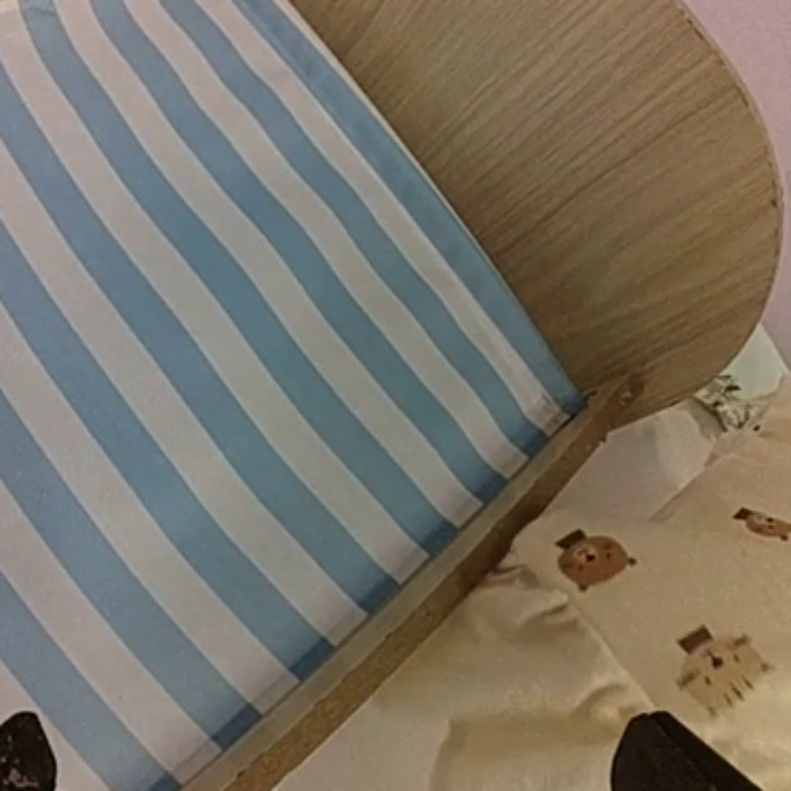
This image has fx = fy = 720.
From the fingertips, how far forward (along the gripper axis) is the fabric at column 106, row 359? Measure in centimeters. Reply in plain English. The gripper's remaining advance to be level with the fabric at column 106, row 359 is 19.0 centimeters.
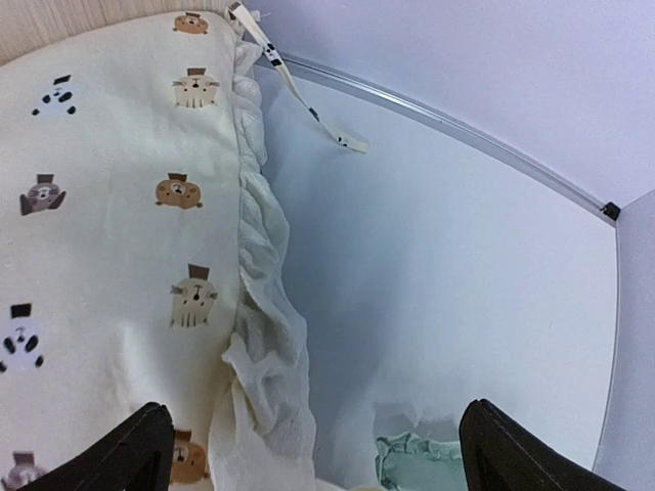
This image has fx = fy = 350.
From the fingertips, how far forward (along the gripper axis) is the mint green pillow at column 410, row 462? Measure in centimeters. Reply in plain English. The gripper's remaining advance to be level with the mint green pillow at column 410, row 462 is 7.9 centimeters.
